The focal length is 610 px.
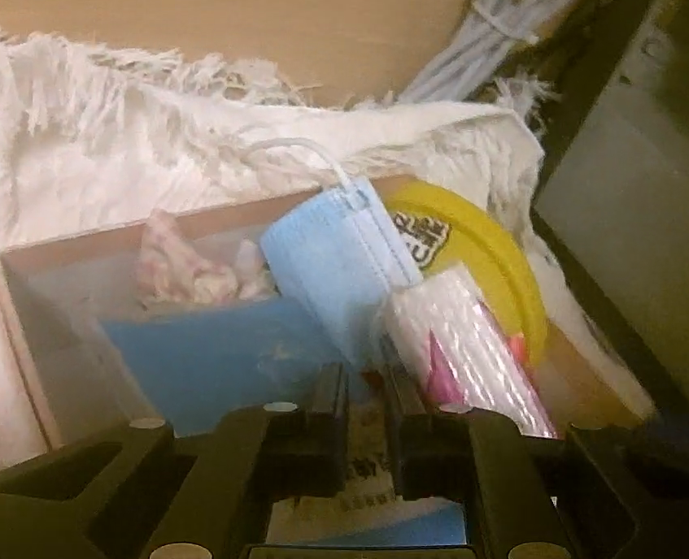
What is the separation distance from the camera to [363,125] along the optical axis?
0.30 meters

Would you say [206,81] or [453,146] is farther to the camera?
[453,146]

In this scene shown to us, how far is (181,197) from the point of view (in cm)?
26.6

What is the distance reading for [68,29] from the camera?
0.24 m

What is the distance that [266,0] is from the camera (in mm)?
273

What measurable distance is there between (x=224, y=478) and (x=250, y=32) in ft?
0.83

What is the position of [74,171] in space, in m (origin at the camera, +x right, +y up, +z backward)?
(-0.111, 0.043, -0.230)

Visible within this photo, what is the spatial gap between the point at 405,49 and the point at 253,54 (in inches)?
3.80

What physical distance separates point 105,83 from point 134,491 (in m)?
0.18

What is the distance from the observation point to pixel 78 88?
0.21 meters

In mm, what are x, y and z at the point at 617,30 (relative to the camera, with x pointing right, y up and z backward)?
(165, 148, -317)

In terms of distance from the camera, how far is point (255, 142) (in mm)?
279

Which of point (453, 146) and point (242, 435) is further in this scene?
point (453, 146)

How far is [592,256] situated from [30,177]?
1.019ft

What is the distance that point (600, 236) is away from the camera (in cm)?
34.5

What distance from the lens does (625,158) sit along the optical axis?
1.063ft

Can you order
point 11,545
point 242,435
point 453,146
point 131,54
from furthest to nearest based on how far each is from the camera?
1. point 453,146
2. point 131,54
3. point 242,435
4. point 11,545

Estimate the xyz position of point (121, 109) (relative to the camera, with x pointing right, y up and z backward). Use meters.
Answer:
(-0.090, 0.067, -0.226)

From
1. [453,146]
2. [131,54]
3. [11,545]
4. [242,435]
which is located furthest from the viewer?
[453,146]

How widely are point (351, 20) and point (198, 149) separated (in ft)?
0.37

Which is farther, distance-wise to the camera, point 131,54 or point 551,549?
point 131,54

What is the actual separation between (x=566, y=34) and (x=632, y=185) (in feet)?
0.37

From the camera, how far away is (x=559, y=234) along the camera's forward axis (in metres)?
0.37
